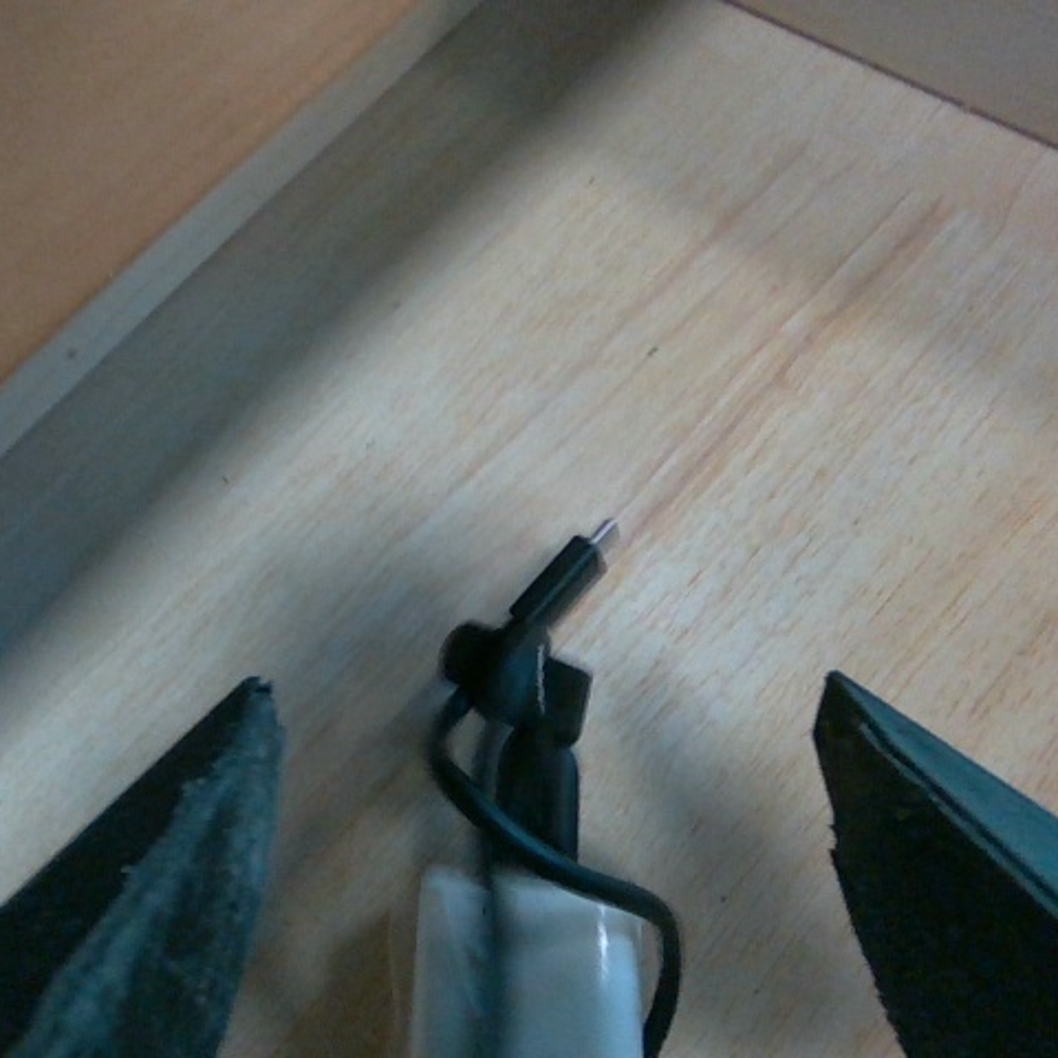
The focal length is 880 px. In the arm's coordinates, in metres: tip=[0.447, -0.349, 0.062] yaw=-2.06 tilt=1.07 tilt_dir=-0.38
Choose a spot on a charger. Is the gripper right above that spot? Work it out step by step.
Charger: pixel (514, 968)
Spot straight below the gripper: (553, 839)
Error right in the image ≈ -0.007 m
Error up in the image ≈ -0.022 m
Image right, in the arm's axes = (cos(yaw), sin(yaw)) = (cos(-2.06), sin(-2.06)) = (-0.470, -0.883)
Image up, in the arm's axes = (-sin(yaw), cos(yaw)) = (0.883, -0.470)
Move = error right · image right + error up · image up = -0.007 · (-0.470, -0.883) + (-0.022) · (0.883, -0.470) = (-0.016, 0.017) m
Target = tip + move = (0.447, -0.349) + (-0.016, 0.017) = (0.431, -0.332) m
Length of the move = √((-0.016)² + 0.017²) = 0.023 m
Lined up (within 0.02 m)? 0.023 ≥ 0.02, so no
